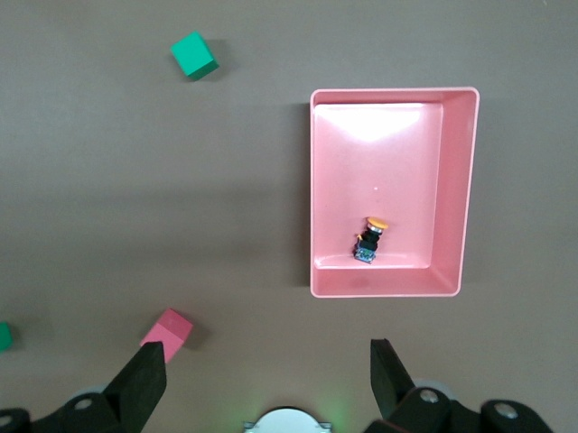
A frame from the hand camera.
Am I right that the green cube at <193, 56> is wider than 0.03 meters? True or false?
true
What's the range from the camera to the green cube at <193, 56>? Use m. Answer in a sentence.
The image puts the green cube at <193, 56> at a depth of 0.531 meters.
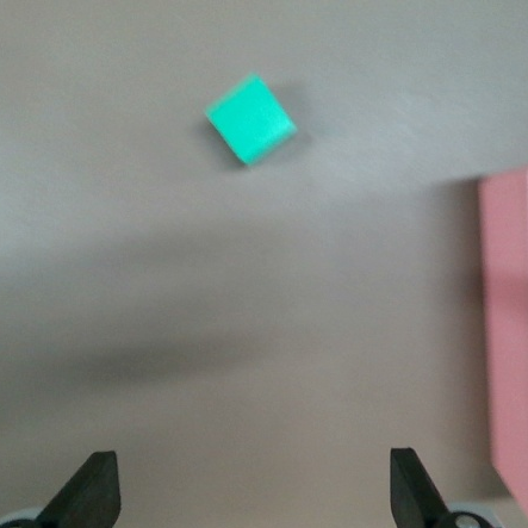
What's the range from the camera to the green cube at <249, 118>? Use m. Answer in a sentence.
The image puts the green cube at <249, 118> at a depth of 0.346 meters.
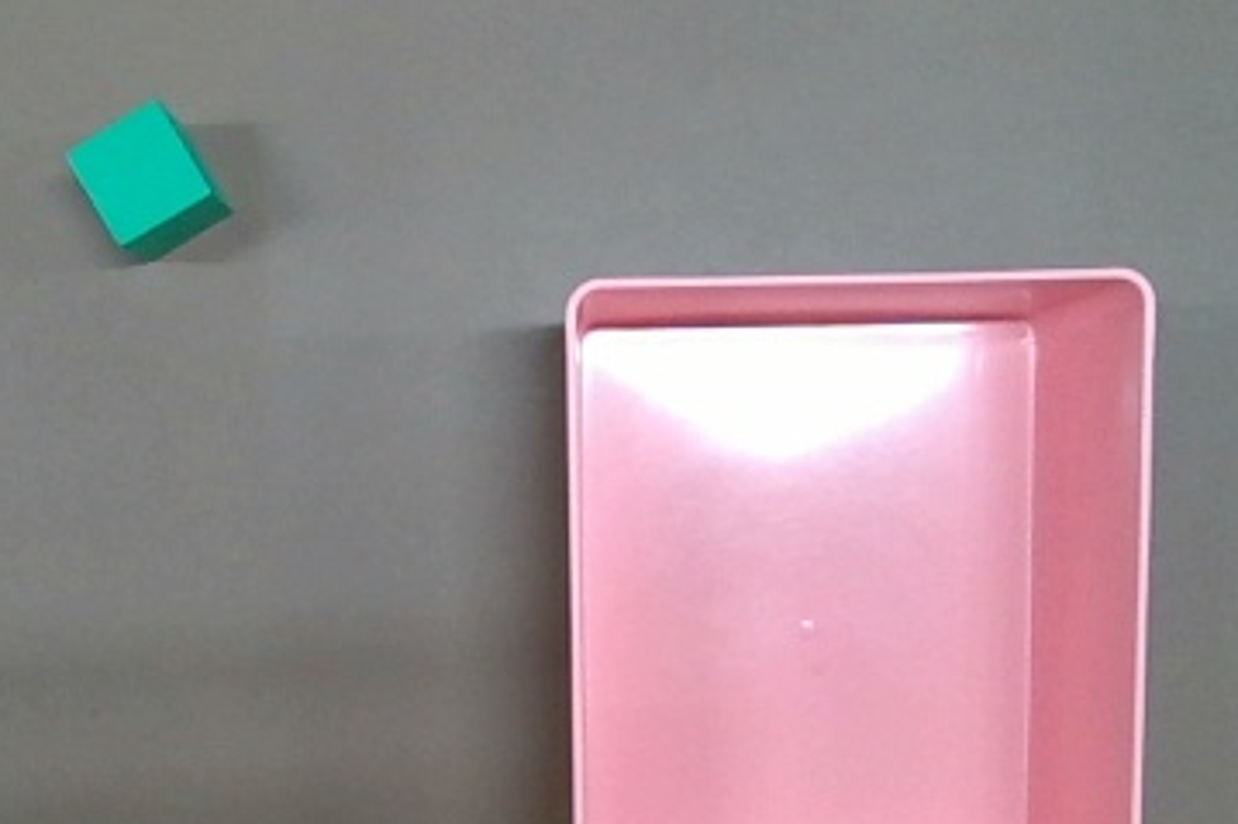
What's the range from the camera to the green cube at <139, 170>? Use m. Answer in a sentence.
The image puts the green cube at <139, 170> at a depth of 0.590 meters.
